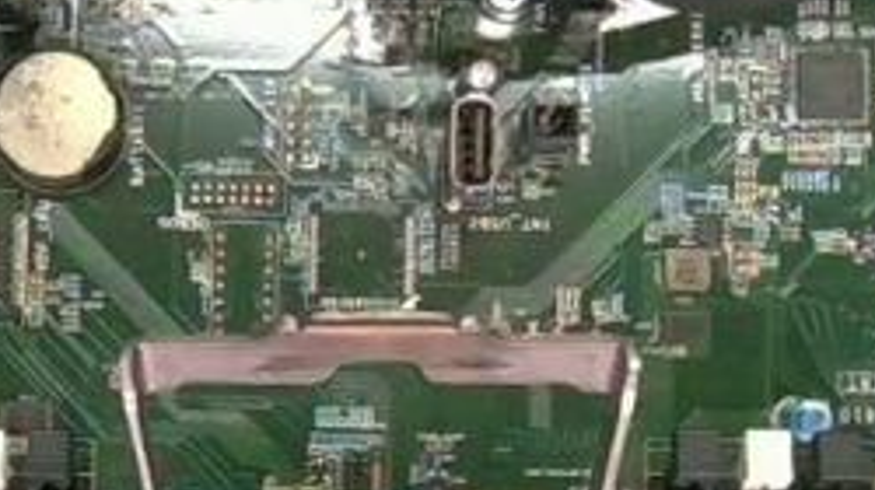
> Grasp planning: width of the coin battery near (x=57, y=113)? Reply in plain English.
20 mm wide.
